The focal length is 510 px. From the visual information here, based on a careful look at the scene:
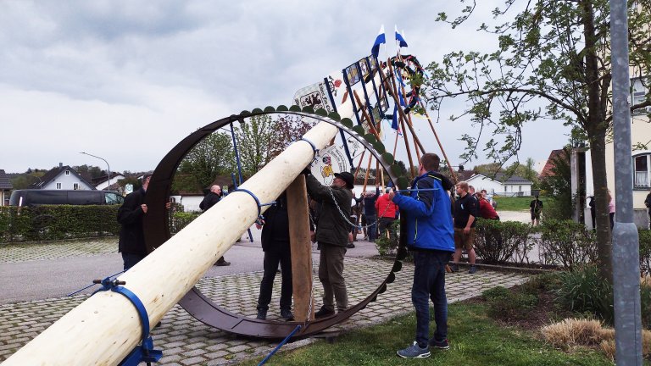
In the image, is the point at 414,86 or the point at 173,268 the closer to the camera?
the point at 173,268

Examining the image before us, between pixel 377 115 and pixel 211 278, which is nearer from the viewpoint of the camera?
pixel 211 278

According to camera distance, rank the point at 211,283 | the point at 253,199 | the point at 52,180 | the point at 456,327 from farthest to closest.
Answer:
the point at 52,180, the point at 211,283, the point at 456,327, the point at 253,199

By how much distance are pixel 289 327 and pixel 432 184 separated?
2215 millimetres

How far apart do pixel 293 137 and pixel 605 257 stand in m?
21.8

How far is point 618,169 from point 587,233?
654 cm

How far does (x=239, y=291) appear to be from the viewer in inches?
316

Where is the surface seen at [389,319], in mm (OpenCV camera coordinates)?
(747, 1599, 5910)

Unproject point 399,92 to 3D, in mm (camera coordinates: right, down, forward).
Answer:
(1819, -2214, 12414)

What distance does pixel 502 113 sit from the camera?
6.29m

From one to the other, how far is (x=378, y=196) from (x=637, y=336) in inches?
396

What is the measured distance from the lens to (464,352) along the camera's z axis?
4.62 metres

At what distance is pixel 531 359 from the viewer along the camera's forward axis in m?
4.30

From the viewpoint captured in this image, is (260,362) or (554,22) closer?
(260,362)

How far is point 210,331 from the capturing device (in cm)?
566

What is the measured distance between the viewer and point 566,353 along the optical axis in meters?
4.53

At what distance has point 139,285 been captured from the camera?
112 inches

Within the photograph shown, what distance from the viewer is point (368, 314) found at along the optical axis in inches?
244

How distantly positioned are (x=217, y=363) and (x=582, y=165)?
65.8 ft

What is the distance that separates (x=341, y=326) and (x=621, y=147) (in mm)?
3618

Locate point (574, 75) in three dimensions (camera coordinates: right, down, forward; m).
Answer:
(2.87, -1.23, 5.83)

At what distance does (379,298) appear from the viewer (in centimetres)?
718

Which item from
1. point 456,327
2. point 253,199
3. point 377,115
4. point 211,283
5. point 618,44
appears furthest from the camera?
point 377,115
